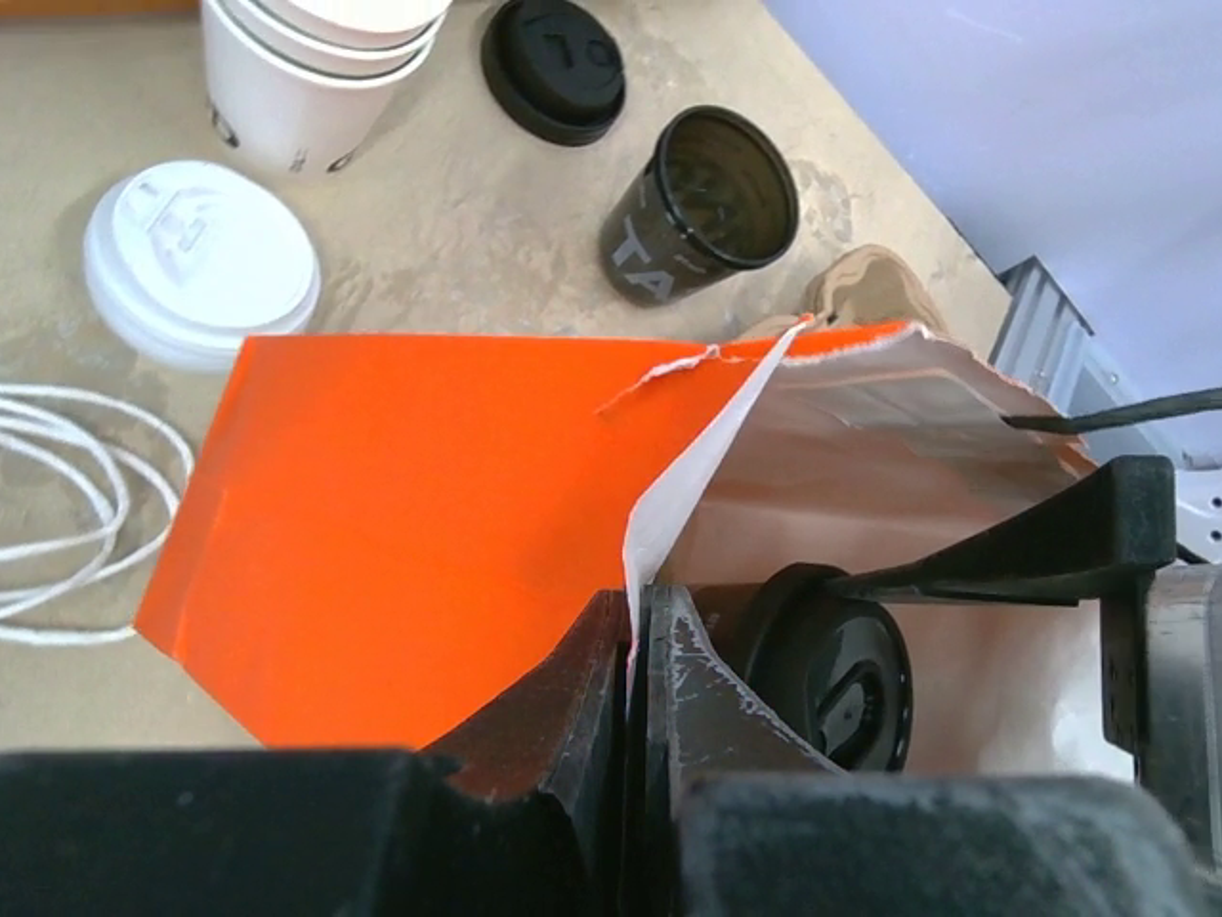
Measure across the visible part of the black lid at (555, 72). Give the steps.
Actual size ≈ 8.2 cm
Opposite edges: (485, 72), (623, 72)
Size in the image = 623 − 485 = 138 px
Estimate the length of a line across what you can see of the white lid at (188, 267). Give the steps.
Actual size ≈ 8.9 cm
Opposite edges: (101, 312), (293, 214)
Size in the image = √((293 − 101)² + (312 − 214)²) = 216 px
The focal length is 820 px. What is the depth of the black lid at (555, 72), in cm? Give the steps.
Distance from the camera = focal length × actual size ÷ size in the image = 820 × 8.2 ÷ 138 = 48.7 cm
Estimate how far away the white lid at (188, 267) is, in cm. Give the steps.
Distance from the camera = focal length × actual size ÷ size in the image = 820 × 8.9 ÷ 216 = 33.8 cm
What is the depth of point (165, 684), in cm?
33.1
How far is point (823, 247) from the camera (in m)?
0.601
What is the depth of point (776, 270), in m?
0.570
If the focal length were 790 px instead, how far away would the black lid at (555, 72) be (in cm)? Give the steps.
Distance from the camera = focal length × actual size ÷ size in the image = 790 × 8.2 ÷ 138 = 46.9 cm
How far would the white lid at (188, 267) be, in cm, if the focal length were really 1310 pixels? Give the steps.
Distance from the camera = focal length × actual size ÷ size in the image = 1310 × 8.9 ÷ 216 = 54.0 cm
